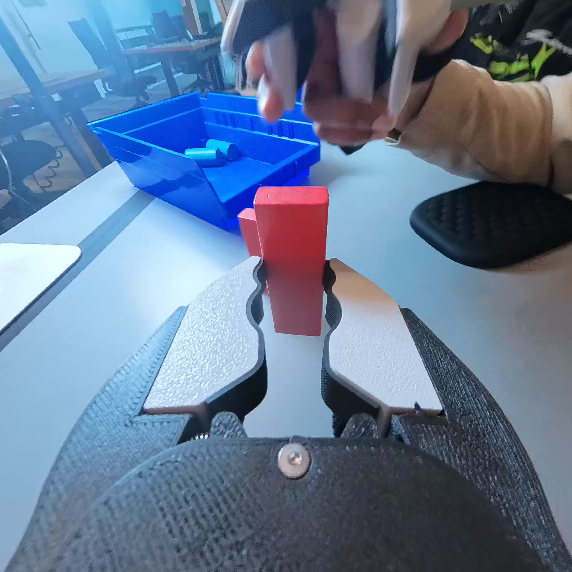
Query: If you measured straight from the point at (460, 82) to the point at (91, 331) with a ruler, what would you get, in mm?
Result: 417 millimetres
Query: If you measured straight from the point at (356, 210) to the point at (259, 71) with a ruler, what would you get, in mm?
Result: 248 millimetres
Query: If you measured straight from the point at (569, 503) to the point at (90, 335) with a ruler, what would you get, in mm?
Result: 375 millimetres
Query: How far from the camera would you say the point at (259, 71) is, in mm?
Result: 142 millimetres
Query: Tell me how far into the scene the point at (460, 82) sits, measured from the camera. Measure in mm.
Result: 226 millimetres
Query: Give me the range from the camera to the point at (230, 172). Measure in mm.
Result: 484 millimetres
